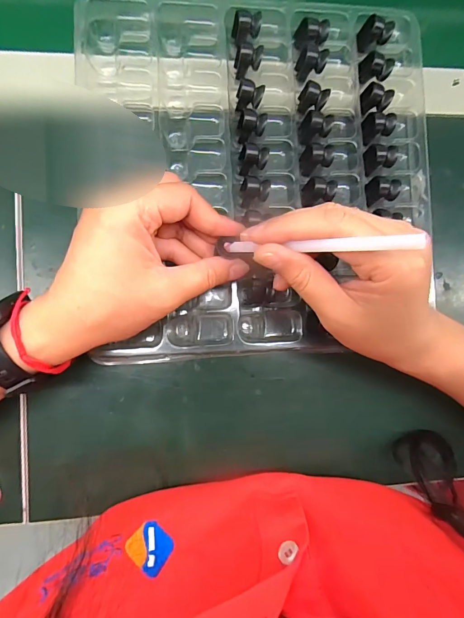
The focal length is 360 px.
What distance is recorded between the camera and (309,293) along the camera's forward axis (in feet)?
0.647

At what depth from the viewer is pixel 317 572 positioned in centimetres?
18.8

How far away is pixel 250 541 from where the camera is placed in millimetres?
207

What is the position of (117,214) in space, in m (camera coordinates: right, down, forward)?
(-0.058, -0.048, 0.183)

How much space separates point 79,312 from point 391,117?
256 mm

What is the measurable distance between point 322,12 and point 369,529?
1.160 ft

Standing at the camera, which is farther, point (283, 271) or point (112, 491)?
point (112, 491)

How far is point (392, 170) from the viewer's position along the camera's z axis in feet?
0.904

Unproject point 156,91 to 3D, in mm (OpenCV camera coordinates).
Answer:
(-57, -166, 275)

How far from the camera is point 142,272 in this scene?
0.191 meters

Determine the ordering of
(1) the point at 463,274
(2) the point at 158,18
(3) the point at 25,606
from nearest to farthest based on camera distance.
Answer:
(3) the point at 25,606
(2) the point at 158,18
(1) the point at 463,274

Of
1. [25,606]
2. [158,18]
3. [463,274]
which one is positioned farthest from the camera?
[463,274]

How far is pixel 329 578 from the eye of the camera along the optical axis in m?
0.185

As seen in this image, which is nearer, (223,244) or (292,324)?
(223,244)

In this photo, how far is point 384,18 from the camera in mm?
270

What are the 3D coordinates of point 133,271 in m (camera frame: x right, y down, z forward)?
(-0.052, -0.020, 0.190)

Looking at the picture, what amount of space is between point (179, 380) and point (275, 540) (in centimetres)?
12.1

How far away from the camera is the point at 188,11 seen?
0.854ft

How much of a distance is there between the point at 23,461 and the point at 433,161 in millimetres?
406

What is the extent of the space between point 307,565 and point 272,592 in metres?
0.040

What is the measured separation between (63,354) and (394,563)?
20.6 centimetres

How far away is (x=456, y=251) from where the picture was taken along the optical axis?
30.6cm

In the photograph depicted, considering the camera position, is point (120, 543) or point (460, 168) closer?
point (120, 543)
